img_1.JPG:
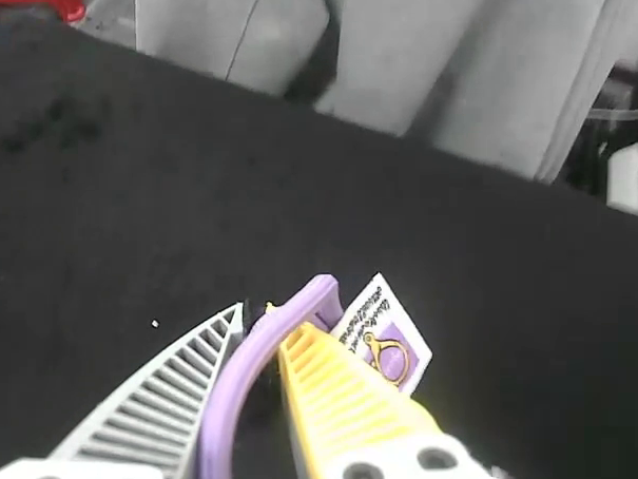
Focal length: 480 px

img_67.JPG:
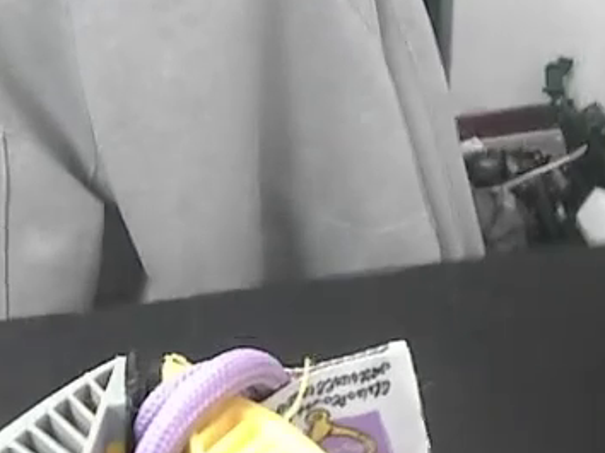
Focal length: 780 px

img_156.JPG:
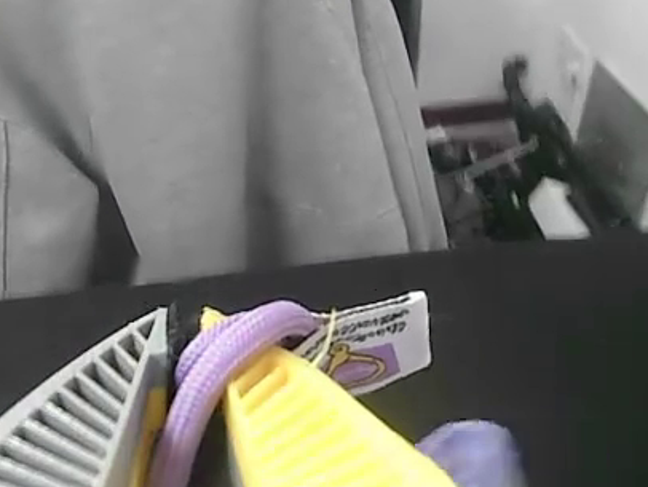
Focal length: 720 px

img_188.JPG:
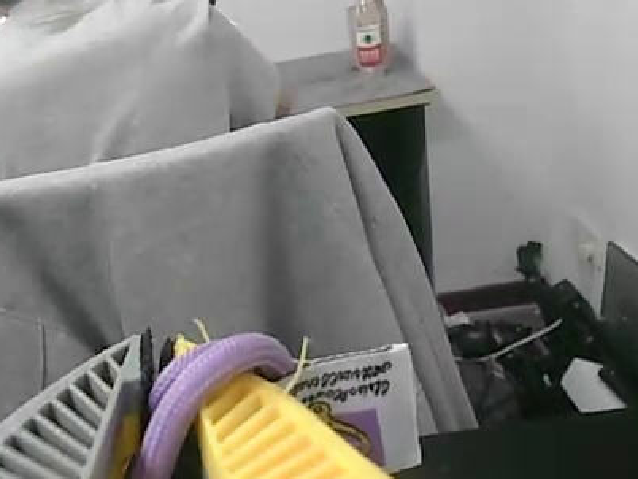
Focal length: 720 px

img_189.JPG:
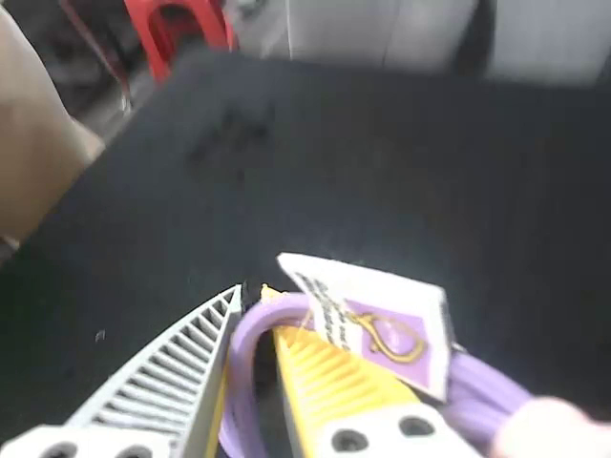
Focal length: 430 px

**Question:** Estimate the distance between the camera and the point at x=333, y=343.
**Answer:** 10.5 cm

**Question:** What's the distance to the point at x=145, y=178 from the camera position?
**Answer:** 45.6 cm

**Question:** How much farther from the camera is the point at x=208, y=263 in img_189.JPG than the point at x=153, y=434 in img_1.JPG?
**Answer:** 28.5 cm

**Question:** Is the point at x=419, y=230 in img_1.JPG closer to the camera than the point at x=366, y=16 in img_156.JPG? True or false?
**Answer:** true

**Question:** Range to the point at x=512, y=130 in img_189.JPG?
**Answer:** 37.6 cm

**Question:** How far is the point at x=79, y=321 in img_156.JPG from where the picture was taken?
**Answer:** 60.3 cm

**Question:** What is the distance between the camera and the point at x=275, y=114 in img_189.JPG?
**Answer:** 46.6 cm

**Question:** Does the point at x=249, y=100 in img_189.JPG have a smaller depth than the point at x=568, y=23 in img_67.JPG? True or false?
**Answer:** true

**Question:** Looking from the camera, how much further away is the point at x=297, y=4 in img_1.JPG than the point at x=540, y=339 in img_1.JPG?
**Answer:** 16.5 cm

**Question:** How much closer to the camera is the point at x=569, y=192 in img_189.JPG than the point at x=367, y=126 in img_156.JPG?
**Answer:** 41.8 cm

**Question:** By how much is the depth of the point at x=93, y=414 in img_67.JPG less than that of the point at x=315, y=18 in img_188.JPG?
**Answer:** 193.9 cm

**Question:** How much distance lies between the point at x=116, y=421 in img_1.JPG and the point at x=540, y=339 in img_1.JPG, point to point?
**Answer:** 36.8 cm

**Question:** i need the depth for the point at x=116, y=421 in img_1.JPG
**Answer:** 8.6 cm

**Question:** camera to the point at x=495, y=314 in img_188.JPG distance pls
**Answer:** 217.7 cm

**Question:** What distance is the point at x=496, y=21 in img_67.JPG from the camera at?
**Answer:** 197.1 cm

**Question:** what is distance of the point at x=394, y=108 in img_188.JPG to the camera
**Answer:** 192.9 cm

